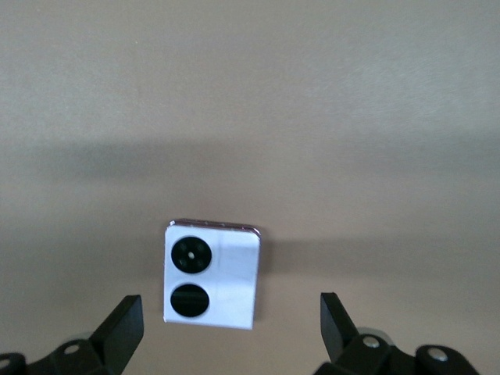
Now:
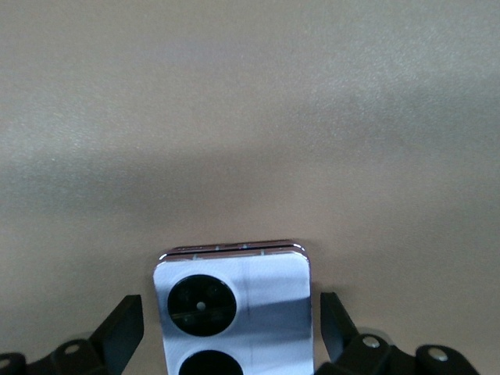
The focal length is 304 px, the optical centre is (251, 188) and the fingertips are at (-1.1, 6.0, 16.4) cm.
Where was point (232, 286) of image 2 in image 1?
[211, 246]
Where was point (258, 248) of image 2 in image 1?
[231, 227]
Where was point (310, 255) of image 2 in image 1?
[262, 237]
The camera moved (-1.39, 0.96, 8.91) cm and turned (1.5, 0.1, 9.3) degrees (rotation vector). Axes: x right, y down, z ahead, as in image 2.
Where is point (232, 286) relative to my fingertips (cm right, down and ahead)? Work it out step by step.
Match in image 1: (211, 246)
Lens distortion: small
Without the rotation = (211, 246) rotated by (-1.5, -0.1, -9.3) degrees = (221, 260)
Parallax in y = 260 - 286 = -26 px
Pixels from centre = 260 - 188 = 72 px
Depth = (focal length × move down - pixels from centre × move ahead) / parallax = (304 × 0.96 - 72 × 8.91) / (-26) = (291.84 - 641.52) / (-26) = -349.68 / (-26) = 13.4 cm
Right of the camera = (x - centre x) × depth / focal length = (232 - 251) × 13.4 / 304 = -0.8 cm
Down from the camera = (y - centre y) × depth / focal length = (286 - 188) × 13.4 / 304 = 4.3 cm
Offset = (right, down, depth) - fingertips = (-0.8, 4.3, 13.4) - (-1.1, 6.0, 16.4) = (0.3, -1.7, -3.0) cm
If I closed now, would that point be between the fingertips? no
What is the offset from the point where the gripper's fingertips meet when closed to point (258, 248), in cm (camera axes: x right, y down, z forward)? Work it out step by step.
Match in image 1: (231, 227)
Lens distortion: small
Without the rotation = (231, 227) rotated by (-1.5, -0.1, -9.3) degrees = (238, 238)
Parallax in x = 238 - 258 = -20 px
Pixels from centre = 238 - 251 = -13 px
Depth = (focal length × move right - pixels from centre × move ahead) / parallax = (304 × (-1.39) - (-13) × 8.91) / (-20) = (-422.56 - (-115.83)) / (-20) = -306.73 / (-20) = 15.3 cm
Right of the camera = (x - centre x) × depth / focal length = (258 - 251) × 15.3 / 304 = 0.4 cm
Down from the camera = (y - centre y) × depth / focal length = (248 - 188) × 15.3 / 304 = 3.0 cm
Offset = (right, down, depth) - fingertips = (0.4, 3.0, 15.3) - (-1.1, 6.0, 16.4) = (1.5, -3.0, -1.1) cm
If I closed now, would that point be between the fingertips? no
